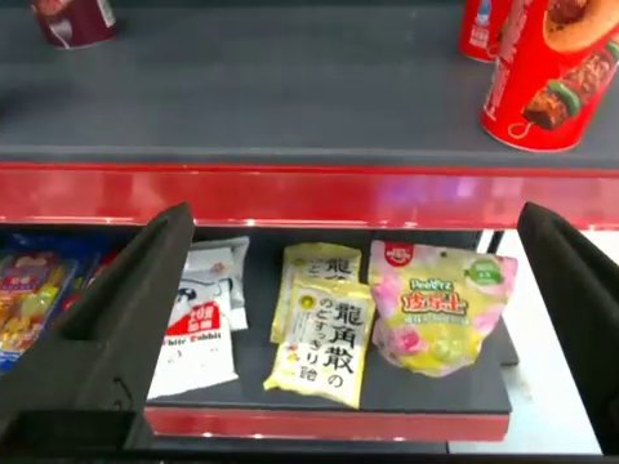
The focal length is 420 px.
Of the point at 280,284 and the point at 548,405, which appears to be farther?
the point at 548,405

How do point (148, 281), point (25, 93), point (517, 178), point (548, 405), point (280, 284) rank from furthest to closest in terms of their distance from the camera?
point (548, 405), point (280, 284), point (25, 93), point (517, 178), point (148, 281)

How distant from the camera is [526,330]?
3.982 feet

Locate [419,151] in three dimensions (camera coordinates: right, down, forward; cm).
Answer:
(6.9, -5.0, 26.3)

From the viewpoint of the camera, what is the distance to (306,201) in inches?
10.58

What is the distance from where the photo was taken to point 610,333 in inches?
3.26

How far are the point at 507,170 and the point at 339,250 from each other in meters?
0.496

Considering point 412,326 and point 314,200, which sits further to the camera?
point 412,326

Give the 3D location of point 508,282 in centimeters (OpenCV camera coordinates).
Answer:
(23.6, 6.0, 49.6)

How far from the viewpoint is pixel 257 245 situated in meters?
0.764

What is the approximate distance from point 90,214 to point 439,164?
223mm

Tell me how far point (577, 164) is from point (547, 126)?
0.030 metres

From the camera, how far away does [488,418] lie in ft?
1.888

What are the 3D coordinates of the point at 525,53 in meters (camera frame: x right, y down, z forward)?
(0.120, -0.099, 0.233)

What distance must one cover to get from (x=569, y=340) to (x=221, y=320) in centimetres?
57.3

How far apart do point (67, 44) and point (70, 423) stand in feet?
1.468

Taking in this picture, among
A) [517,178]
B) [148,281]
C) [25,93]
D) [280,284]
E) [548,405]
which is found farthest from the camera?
[548,405]

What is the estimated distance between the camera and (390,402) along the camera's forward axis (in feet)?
1.911

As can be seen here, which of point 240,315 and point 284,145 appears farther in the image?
point 240,315

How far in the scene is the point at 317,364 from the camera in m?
0.596

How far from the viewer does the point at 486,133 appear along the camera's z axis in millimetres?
278

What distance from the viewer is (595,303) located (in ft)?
0.289

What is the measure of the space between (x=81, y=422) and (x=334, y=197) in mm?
214
